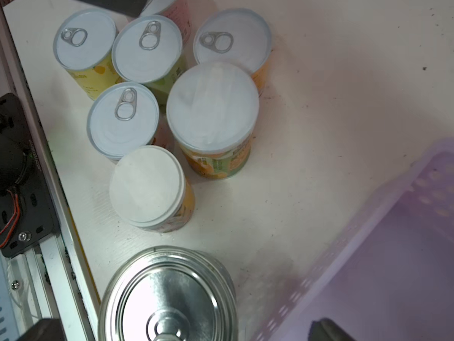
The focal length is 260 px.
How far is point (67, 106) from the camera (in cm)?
33.8
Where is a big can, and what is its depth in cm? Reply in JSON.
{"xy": [168, 329], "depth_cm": 16.3}
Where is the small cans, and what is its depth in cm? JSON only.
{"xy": [146, 50], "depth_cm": 26.3}
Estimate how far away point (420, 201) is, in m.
0.233
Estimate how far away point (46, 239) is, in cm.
29.8
